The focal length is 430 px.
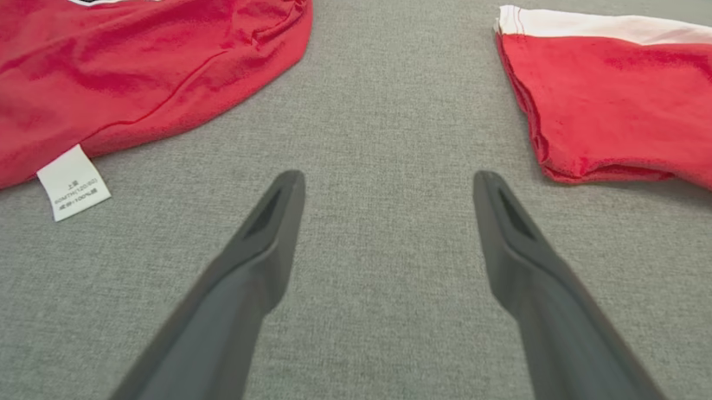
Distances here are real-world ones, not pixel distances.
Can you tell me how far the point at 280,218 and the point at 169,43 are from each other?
21.4cm

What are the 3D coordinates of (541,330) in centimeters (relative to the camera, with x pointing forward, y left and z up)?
(6.9, -3.0, -2.1)

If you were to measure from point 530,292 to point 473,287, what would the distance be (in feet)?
0.397

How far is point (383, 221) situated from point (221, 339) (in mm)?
141

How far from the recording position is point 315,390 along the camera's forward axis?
170mm

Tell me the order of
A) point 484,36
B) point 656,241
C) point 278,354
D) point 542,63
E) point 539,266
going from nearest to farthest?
point 539,266 < point 278,354 < point 656,241 < point 542,63 < point 484,36

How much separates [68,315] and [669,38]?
390mm

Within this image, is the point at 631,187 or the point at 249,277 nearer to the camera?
the point at 249,277

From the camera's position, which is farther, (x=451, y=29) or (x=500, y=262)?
(x=451, y=29)

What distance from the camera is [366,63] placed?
28.4 cm

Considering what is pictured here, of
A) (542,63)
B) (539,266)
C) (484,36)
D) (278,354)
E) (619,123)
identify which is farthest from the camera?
(484,36)

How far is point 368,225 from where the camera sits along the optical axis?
0.206m

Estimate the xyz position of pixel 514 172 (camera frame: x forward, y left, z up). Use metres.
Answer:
(0.226, -0.086, 0.015)

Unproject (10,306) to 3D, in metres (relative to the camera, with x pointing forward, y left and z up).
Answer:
(0.183, 0.145, -0.045)

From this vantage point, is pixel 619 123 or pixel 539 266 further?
pixel 619 123

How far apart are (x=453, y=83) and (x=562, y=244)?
4.93 inches

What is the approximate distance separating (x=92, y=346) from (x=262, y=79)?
16.7cm

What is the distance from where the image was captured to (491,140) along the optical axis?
240 millimetres

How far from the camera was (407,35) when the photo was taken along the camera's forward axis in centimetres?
30.9

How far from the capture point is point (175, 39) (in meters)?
0.255

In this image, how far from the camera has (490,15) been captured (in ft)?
1.099

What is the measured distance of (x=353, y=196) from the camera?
8.47 inches

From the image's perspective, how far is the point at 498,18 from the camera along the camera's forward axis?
30.5cm
